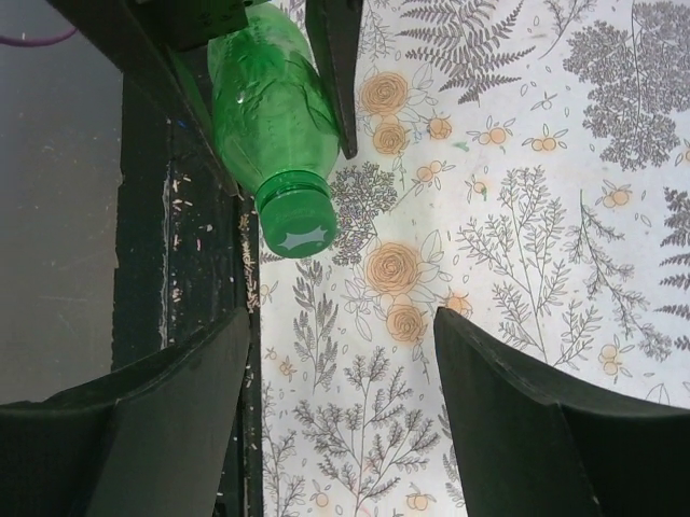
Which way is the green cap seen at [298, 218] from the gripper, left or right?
I'm going with left.
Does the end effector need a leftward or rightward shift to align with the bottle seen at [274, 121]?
Pretty sure it's left.
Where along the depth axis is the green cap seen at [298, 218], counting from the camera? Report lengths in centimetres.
Maybe 15.9 centimetres.
